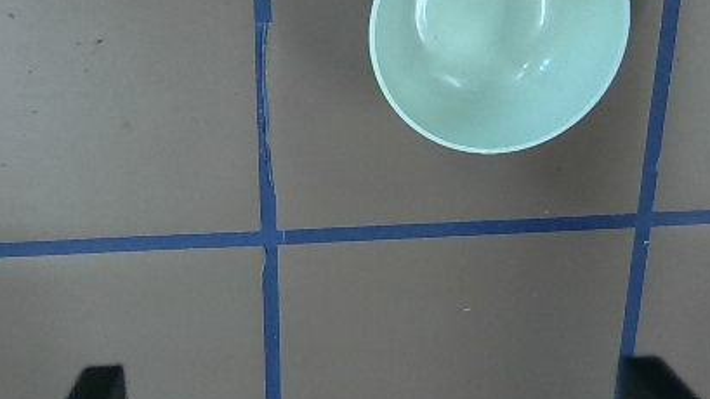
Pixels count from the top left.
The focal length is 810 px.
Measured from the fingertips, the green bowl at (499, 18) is 334 mm away.
